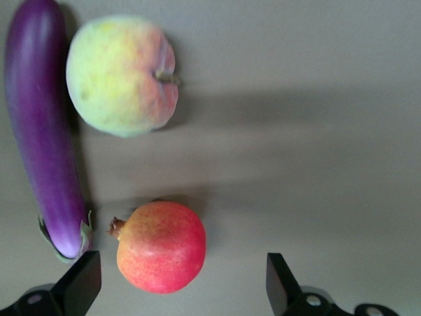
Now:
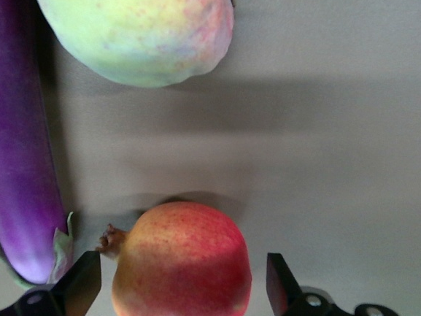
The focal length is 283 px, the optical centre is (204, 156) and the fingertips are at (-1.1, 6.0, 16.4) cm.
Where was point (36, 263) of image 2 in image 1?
[69, 244]
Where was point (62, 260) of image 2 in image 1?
[85, 242]
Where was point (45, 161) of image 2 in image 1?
[74, 178]
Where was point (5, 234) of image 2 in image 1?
[51, 225]
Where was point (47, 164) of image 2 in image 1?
[75, 180]
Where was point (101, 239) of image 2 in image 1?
[110, 226]
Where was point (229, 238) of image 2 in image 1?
[187, 222]
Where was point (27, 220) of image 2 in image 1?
[64, 215]
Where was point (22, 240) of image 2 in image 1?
[61, 228]
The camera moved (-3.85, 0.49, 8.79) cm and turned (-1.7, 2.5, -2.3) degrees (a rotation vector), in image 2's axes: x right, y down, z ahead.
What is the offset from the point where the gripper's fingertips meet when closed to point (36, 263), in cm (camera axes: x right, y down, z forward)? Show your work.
In image 1: (69, 244)
Lens distortion: small
Corrected for the turn = (69, 244) rotated by (1.7, -2.5, 2.3) degrees = (51, 231)
Shift in y = 231 - 263 = -32 px
Pixels from centre = 231 - 156 = 75 px
Depth = (focal length * move down - pixels from centre * move ahead) / shift = (283 * 0.49 - 75 * 8.79) / (-32) = (138.67 - 659.25) / (-32) = -520.58 / (-32) = 16.3 cm
Right of the camera ≈ -9.9 cm
Down from the camera ≈ 6.2 cm
From the fingertips = (right, down, depth) - fingertips = (-9.9, 6.2, 16.3) - (-1.1, 6.0, 16.4) = (-8.8, 0.2, -0.1) cm
If I closed now, would that point be between the fingertips? no
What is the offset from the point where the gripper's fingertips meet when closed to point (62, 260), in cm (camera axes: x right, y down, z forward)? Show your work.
In image 1: (85, 242)
Lens distortion: small
Corrected for the turn = (85, 242) rotated by (1.7, -2.5, 2.3) degrees = (68, 229)
Shift in y = 229 - 260 = -31 px
Pixels from centre = 229 - 156 = 73 px
Depth = (focal length * move down - pixels from centre * move ahead) / shift = (283 * 0.49 - 73 * 8.79) / (-31) = (138.67 - 641.67) / (-31) = -503 / (-31) = 16.2 cm
Right of the camera = (x - centre x) * depth / focal length = (62 - 204) * 16.2 / 283 = -8.1 cm
Down from the camera = (y - centre y) * depth / focal length = (260 - 156) * 16.2 / 283 = 6.0 cm
From the fingertips = (right, down, depth) - fingertips = (-8.1, 6.0, 16.2) - (-1.1, 6.0, 16.4) = (-7.0, 0.0, -0.2) cm
If I closed now, would that point be between the fingertips? no
